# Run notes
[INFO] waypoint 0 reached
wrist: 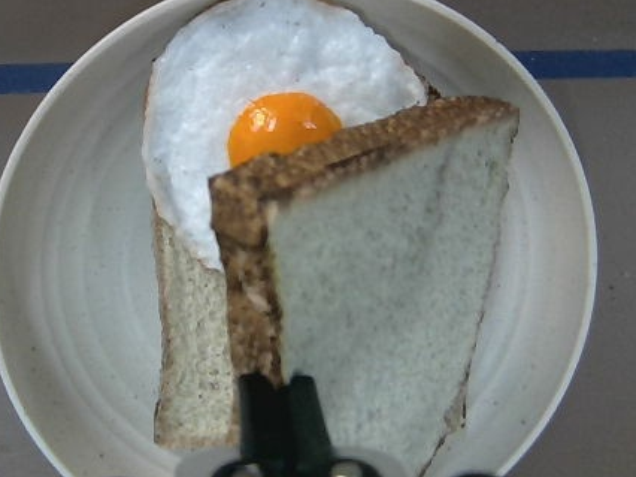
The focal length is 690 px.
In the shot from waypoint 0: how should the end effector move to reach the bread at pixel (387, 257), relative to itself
0.024 meters to the right; 0.039 meters up; 0.004 meters back
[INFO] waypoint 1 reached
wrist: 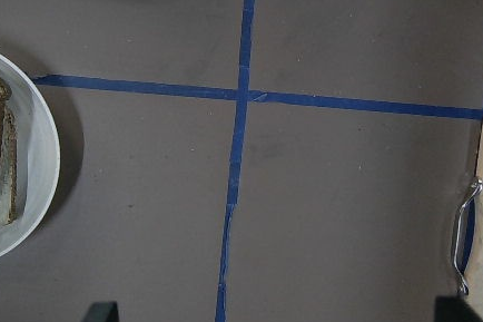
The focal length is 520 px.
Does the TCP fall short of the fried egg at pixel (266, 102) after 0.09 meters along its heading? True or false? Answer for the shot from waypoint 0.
false
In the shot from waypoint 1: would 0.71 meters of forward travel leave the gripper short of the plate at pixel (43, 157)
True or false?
false
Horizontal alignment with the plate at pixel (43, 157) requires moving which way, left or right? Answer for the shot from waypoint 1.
left
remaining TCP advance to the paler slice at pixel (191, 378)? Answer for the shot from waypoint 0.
0.072 meters
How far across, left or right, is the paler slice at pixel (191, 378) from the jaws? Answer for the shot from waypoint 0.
0.023 meters to the left
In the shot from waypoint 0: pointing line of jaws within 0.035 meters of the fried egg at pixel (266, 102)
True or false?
false
